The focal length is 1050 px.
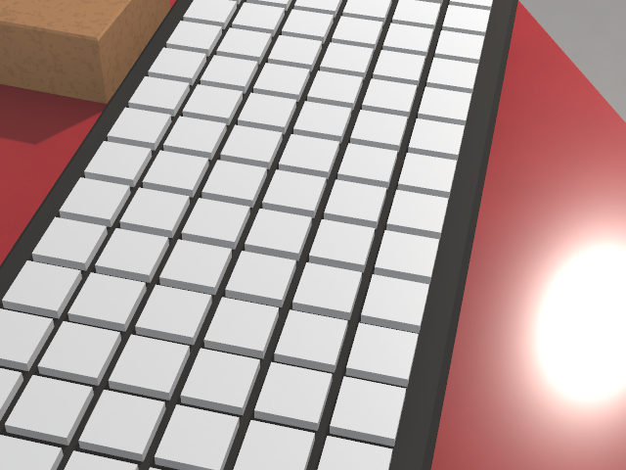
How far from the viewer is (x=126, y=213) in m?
0.311

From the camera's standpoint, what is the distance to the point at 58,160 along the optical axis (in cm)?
35.8

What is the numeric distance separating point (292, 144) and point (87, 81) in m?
0.087

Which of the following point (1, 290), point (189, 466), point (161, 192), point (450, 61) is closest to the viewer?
point (189, 466)

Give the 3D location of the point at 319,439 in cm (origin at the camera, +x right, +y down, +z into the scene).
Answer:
(0.2, 5.0, 25.5)

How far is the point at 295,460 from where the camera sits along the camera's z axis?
0.247 meters

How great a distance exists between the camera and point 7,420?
0.834 ft

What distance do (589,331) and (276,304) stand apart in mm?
92

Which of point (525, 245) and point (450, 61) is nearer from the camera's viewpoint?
point (525, 245)

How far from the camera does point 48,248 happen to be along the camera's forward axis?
11.77 inches

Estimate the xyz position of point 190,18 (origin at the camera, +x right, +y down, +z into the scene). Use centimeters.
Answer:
(-4.6, -8.1, 39.3)

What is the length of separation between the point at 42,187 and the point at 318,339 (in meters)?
0.123

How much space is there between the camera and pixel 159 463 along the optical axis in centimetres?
24.8

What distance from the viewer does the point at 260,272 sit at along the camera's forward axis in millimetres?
293

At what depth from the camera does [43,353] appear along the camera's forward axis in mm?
274

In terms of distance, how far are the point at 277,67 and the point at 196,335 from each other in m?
0.127

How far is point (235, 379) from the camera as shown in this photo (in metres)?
0.265

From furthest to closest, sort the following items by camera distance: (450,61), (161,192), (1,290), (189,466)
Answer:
(450,61) → (161,192) → (1,290) → (189,466)

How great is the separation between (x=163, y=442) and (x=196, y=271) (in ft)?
0.190

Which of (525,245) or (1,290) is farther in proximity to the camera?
(525,245)

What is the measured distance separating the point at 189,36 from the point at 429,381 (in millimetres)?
175

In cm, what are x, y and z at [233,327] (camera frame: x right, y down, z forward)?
(-2.1, 2.4, 27.8)
